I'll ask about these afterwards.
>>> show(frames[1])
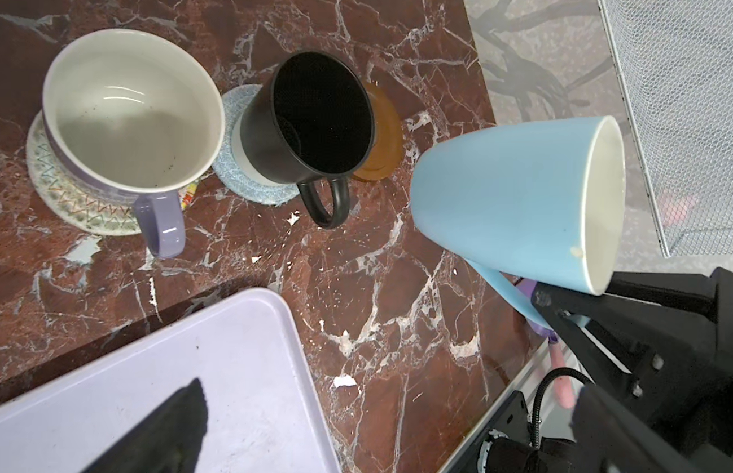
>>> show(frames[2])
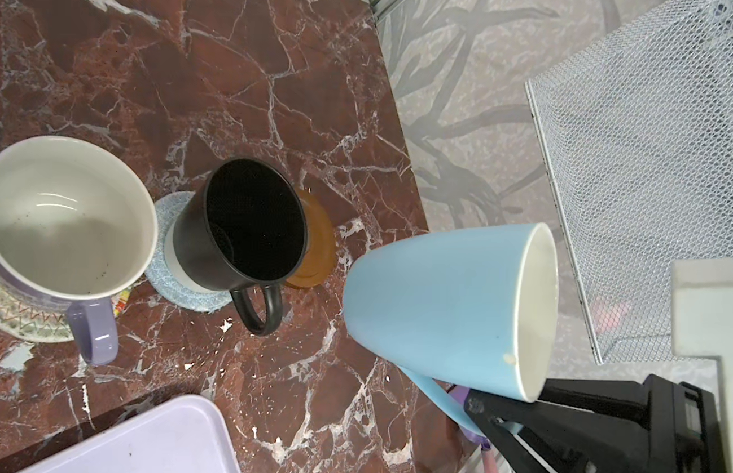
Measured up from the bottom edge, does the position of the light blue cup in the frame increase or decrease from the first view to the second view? Decrease.
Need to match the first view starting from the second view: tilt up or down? Down.
